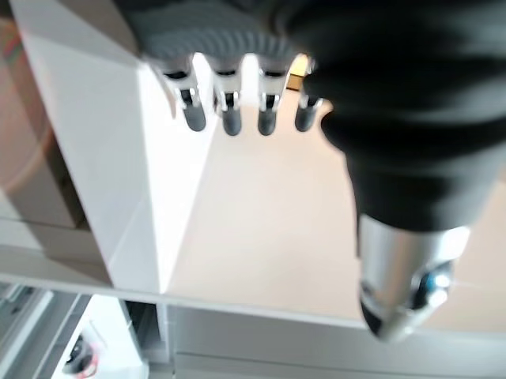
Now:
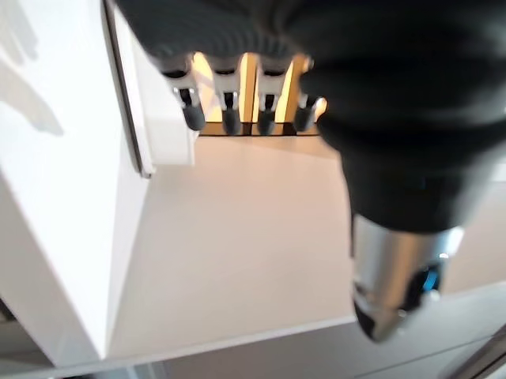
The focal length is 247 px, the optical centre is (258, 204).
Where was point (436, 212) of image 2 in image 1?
on the gripper
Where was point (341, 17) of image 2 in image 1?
on the gripper
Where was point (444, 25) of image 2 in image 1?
on the gripper
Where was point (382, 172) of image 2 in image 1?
on the gripper
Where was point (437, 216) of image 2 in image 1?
on the gripper
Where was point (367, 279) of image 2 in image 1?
on the gripper
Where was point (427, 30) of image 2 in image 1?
on the gripper
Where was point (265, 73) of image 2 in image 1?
on the gripper
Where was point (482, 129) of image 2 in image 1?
on the gripper
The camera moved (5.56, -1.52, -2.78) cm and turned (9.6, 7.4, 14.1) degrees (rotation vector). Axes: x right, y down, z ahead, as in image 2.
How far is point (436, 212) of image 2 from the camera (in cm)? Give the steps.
Match in image 1: it moves with the camera, so can't triangulate
Estimated depth ≈ 6.4 cm
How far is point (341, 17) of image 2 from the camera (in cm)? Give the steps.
Match in image 1: it moves with the camera, so can't triangulate
Estimated depth ≈ 4.9 cm
